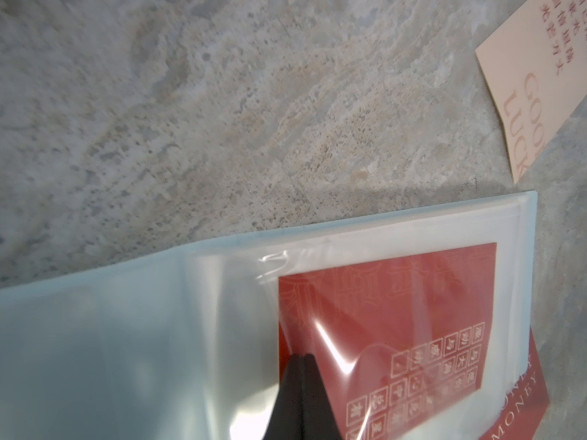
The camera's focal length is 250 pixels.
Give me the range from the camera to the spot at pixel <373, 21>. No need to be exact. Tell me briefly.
The spot at pixel <373, 21> sits 12 cm from the camera.

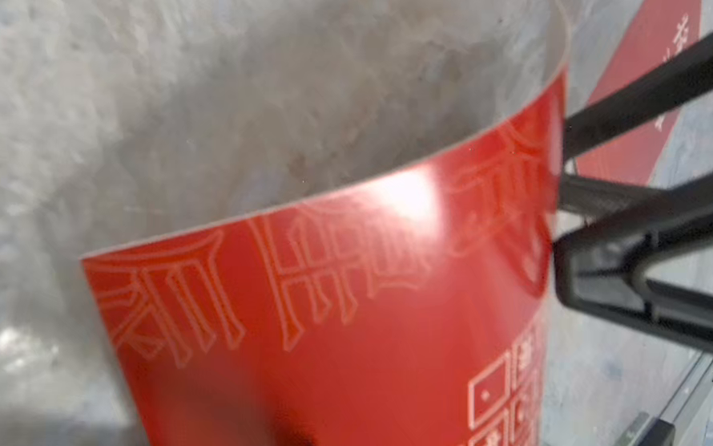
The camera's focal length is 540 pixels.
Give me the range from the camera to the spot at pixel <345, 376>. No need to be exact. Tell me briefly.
The spot at pixel <345, 376> sits 10 cm from the camera.

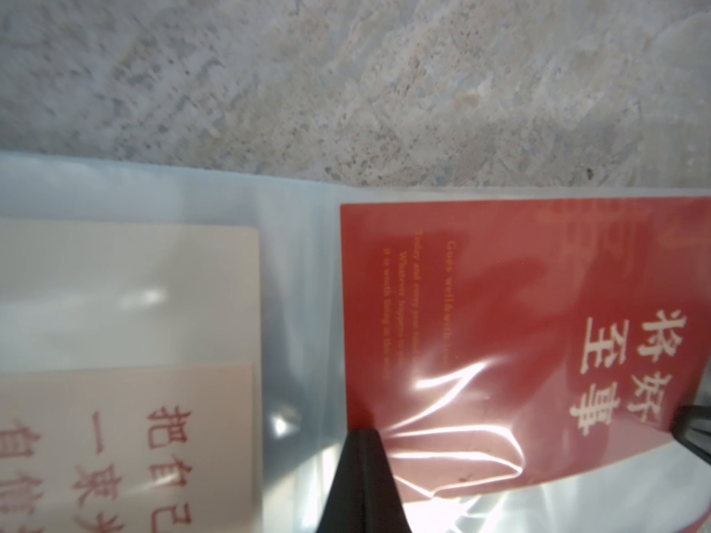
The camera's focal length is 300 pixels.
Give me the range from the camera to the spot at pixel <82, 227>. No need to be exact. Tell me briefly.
The spot at pixel <82, 227> sits 8 cm from the camera.

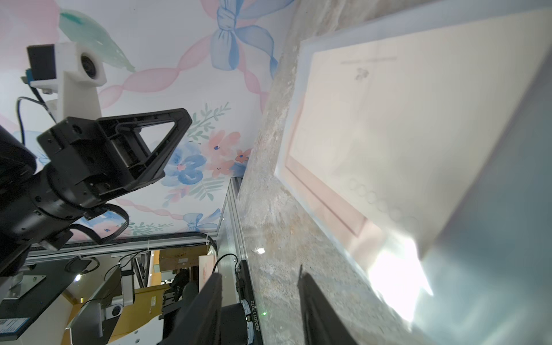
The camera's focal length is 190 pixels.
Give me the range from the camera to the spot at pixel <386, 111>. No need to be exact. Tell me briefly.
The spot at pixel <386, 111> sits 11 cm from the camera.

